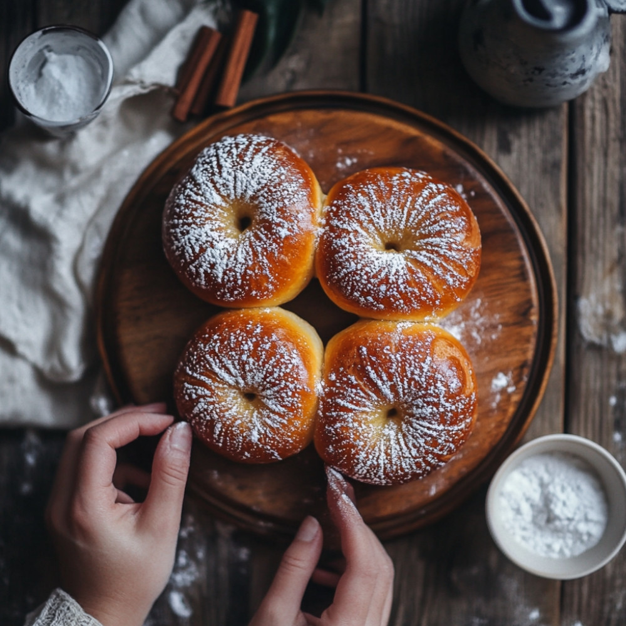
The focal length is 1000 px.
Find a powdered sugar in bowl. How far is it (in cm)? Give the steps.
Position in the image: (60, 77)
Opposite edges: (49, 131), (71, 27)
Size in pixels = sqrt((71 - 49)**2 + (131 - 27)**2) = 106 px
Actual size ~ 6.6 cm
Distance = focal length * actual size / size in pixels = 1000 * 6.6 / 106 = 62.3 cm
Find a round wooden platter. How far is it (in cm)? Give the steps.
Position in the image: (479, 320)
Opposite edges: (100, 276), (554, 332)
Size in pixels = sqrt((554 - 100)**2 + (332 - 276)**2) = 457 px
Actual size ~ 28.4 cm
Distance = focal length * actual size / size in pixels = 1000 * 28.4 / 457 = 62.1 cm
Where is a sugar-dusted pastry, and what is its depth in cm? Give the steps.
Position in the image: (243, 223)
Opposite edges: (227, 306), (261, 137)
Size in pixels = sqrt((261 - 227)**2 + (306 - 137)**2) = 172 px
Actual size ~ 10.0 cm
Distance = focal length * actual size / size in pixels = 1000 * 10.0 / 172 = 58.1 cm
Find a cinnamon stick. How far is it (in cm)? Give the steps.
Position in the image: (236, 59)
Opposite edges: (223, 106), (250, 11)
Size in pixels = sqrt((250 - 223)**2 + (106 - 11)**2) = 99 px
Actual size ~ 6.2 cm
Distance = focal length * actual size / size in pixels = 1000 * 6.2 / 99 = 62.6 cm
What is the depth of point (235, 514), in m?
0.618
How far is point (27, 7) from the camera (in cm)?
65.7
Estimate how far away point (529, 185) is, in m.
0.641
